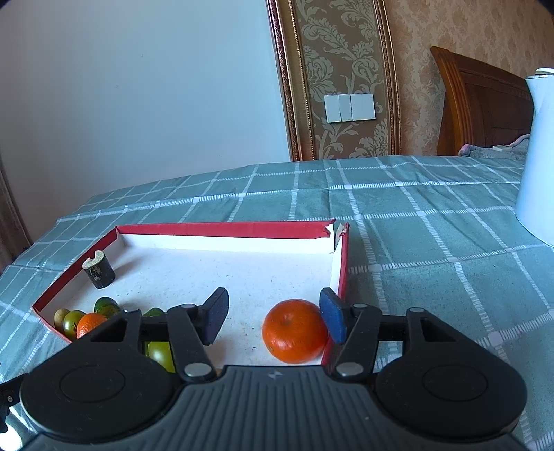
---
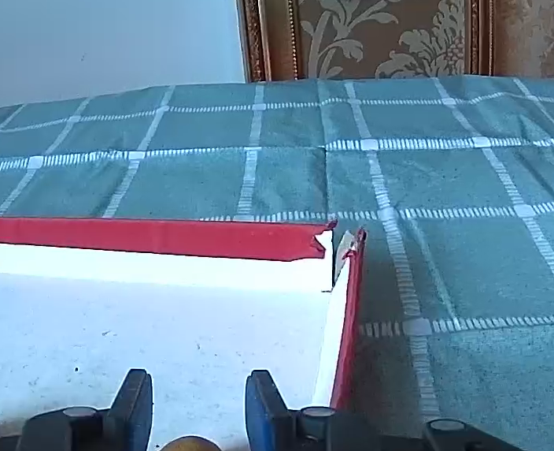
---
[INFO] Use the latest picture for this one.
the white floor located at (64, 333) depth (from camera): 27.0 centimeters
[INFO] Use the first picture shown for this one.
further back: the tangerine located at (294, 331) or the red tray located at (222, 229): The red tray
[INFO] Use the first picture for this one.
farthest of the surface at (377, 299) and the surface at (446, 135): The surface at (446, 135)
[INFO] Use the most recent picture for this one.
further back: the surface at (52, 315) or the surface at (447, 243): The surface at (447, 243)
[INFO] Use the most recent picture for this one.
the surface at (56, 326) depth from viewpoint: 27.5 centimeters
